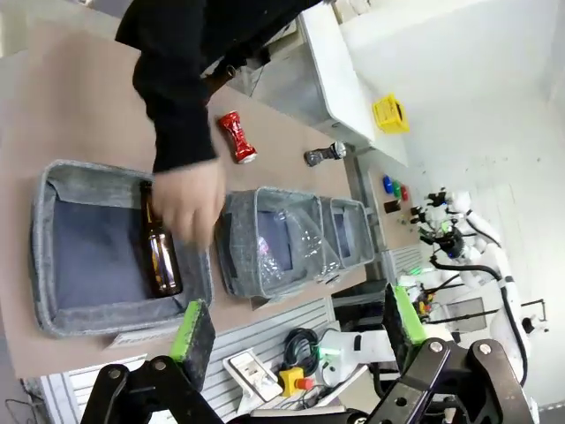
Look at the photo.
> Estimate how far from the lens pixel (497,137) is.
284.3 cm.
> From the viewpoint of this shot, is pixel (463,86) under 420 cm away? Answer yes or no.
yes
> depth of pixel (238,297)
It's 66.6 cm away.
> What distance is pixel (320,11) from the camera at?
Somewhere near 176.2 cm.
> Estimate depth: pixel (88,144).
45.7 cm or so.
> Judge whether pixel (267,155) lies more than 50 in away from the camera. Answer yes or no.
no
